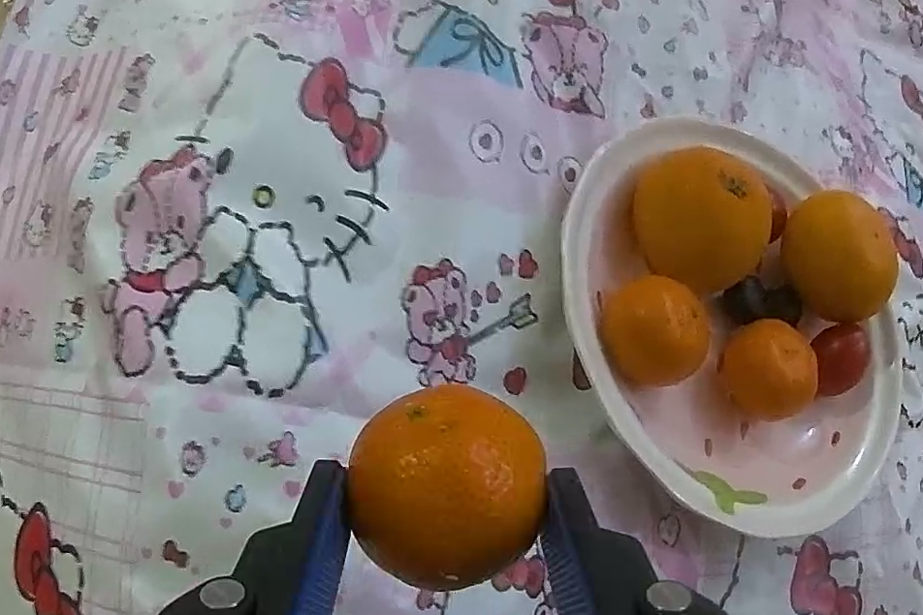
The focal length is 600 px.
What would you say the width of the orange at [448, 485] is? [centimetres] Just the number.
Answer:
3.9
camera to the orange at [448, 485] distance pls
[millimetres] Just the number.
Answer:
105
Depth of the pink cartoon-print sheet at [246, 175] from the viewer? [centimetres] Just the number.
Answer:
20.1
